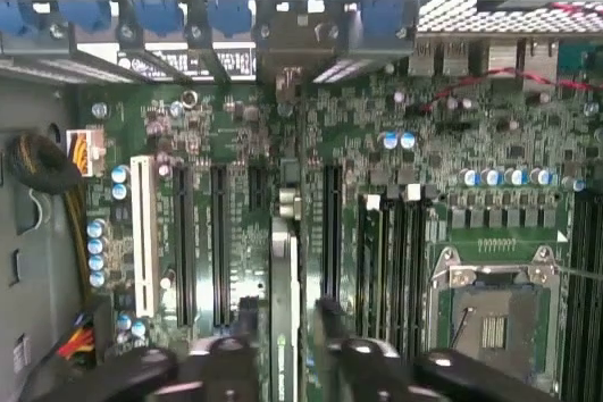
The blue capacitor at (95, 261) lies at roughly 241 mm from the camera.
